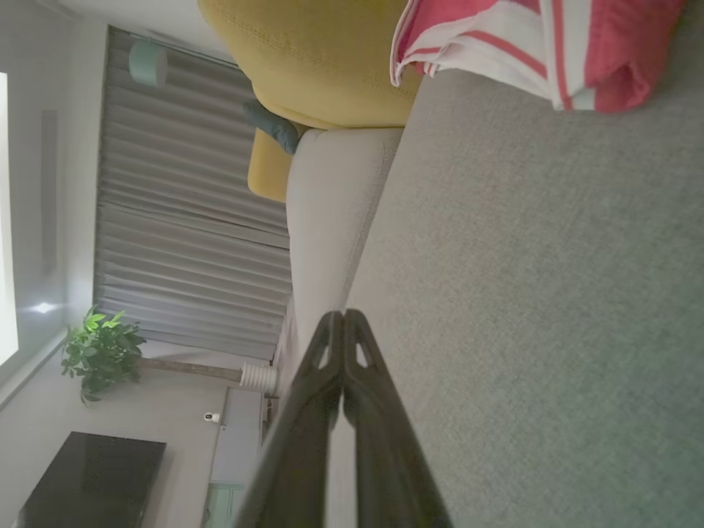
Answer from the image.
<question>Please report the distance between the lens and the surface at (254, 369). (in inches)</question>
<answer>147</answer>
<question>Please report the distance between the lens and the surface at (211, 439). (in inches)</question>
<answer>117</answer>
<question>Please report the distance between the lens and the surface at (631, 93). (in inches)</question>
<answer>5</answer>
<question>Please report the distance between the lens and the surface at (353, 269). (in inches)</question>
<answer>26</answer>
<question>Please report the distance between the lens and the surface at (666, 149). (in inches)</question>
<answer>5</answer>
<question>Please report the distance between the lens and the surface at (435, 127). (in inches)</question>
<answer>12</answer>
